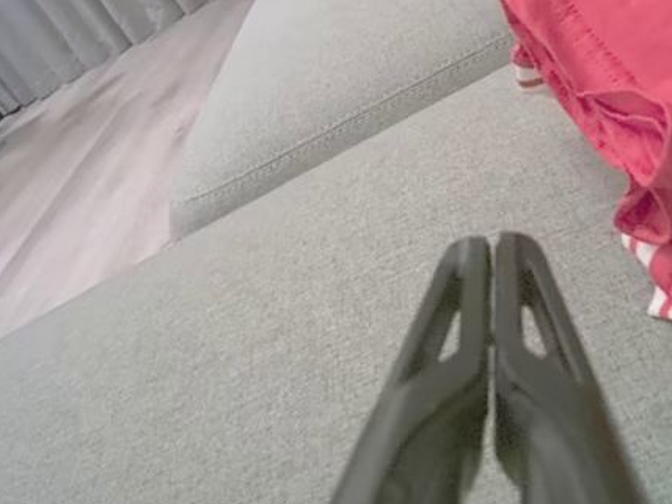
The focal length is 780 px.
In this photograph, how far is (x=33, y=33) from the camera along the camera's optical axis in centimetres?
384.3

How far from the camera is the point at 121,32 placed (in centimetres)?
381.6

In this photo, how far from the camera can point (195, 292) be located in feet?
1.269

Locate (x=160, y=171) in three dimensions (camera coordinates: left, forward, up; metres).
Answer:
(0.418, 1.992, 0.200)

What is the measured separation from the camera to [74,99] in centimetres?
347.4

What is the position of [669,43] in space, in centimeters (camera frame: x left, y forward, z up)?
(-9.1, 19.7, 5.7)

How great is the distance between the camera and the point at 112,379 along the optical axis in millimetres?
359

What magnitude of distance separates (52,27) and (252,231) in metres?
3.781

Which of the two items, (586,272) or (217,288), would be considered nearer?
(586,272)

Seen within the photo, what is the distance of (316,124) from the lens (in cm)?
62.2

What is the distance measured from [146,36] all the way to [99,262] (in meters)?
2.378

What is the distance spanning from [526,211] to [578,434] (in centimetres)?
21.4

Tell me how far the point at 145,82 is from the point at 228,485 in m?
2.885

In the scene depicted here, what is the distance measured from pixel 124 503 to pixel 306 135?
1.267ft

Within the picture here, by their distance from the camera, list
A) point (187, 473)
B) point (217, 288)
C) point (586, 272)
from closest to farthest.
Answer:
point (586, 272) < point (187, 473) < point (217, 288)

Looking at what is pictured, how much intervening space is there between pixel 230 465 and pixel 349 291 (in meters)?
0.076

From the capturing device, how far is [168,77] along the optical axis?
2816 millimetres

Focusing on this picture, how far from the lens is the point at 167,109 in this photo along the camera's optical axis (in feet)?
8.103

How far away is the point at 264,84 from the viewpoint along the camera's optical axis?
0.700 m

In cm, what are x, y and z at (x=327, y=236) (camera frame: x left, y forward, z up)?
(0.3, 35.2, 0.7)

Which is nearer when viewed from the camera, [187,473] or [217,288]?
[187,473]

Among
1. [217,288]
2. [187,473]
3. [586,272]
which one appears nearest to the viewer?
[586,272]
